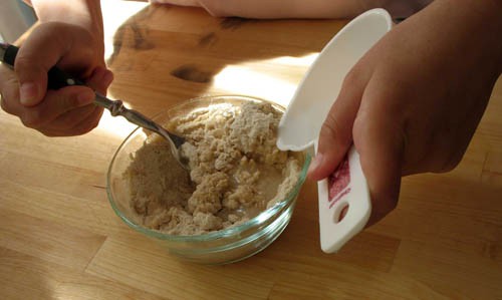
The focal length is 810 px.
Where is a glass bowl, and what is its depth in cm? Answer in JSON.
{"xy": [213, 240], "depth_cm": 67.4}
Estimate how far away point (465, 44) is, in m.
0.620
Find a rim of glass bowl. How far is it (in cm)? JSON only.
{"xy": [223, 231], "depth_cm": 67.1}
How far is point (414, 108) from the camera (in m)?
0.604
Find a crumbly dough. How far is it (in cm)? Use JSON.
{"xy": [214, 172], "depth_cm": 74.8}
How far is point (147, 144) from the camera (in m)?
0.787
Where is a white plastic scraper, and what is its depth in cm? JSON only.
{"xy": [315, 115], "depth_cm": 72.8}
